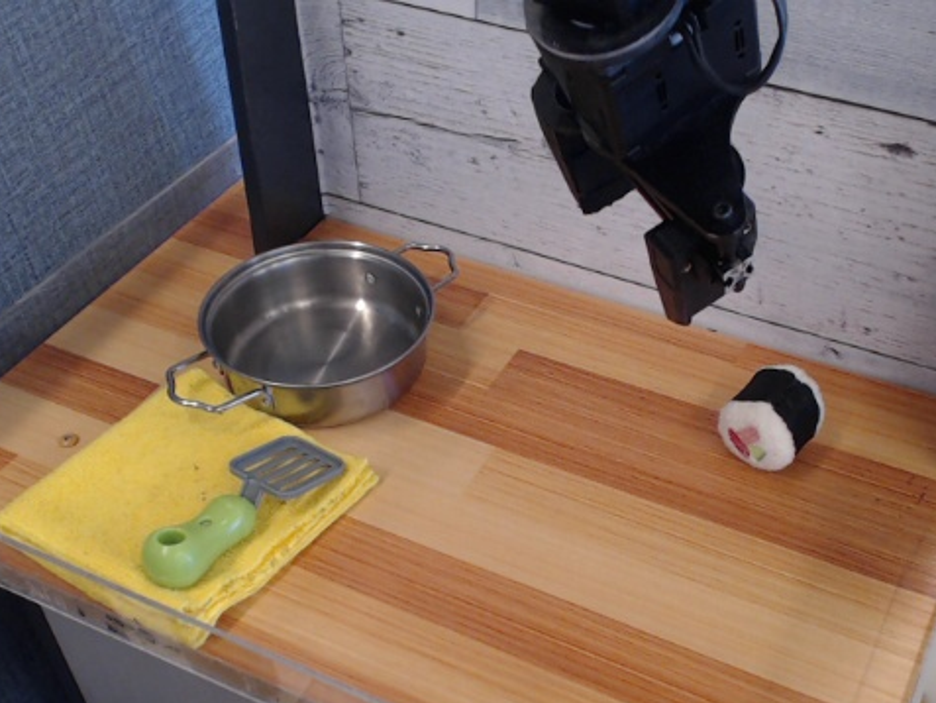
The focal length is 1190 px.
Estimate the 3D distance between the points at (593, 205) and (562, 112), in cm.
4.5
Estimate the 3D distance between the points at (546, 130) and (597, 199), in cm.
3.6
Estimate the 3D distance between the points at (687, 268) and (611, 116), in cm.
4.8
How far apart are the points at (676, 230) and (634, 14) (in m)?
0.07
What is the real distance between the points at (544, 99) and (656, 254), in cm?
6.4
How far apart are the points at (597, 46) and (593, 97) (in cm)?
2.7
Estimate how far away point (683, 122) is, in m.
0.33
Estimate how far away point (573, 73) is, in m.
0.32
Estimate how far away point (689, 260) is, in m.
0.33
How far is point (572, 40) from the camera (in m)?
0.29
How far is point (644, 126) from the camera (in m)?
0.32
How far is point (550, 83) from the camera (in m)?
0.36
